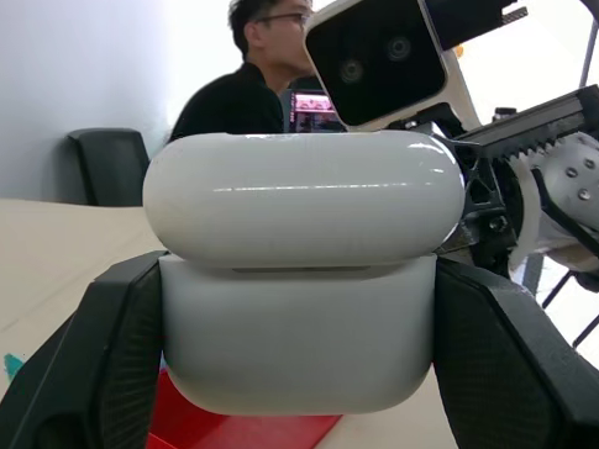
Q1. depth of point (x=119, y=341)
Measure in inches. Reply in plain English.
A1. 2.6 inches, roughly.

Q2. Which has the lower depth value, point (x=373, y=357) or point (x=563, y=349)? Reply in plain English.
A2. Closer: point (x=563, y=349)

Q3. Am I right that point (x=337, y=107) is closer to the camera than point (x=429, y=339), or not?
A3. No.

Q4. Camera-to-open white case at (x=301, y=280) range (inches)? Reply in plain English.
A4. About 3.4 inches.

Q5. How far does point (x=469, y=131) lie from the point of view of this shot (inches)? Reply in plain English.
A5. 6.9 inches, roughly.

Q6. How far is point (x=232, y=369) from me, looking through this camera (inches)? Reply in plain English.
A6. Around 3.4 inches.

Q7. Between the open white case at (x=301, y=280) and point (x=563, y=349), what's the distance (inches)? Reply in plain English.
A7. Around 1.6 inches.

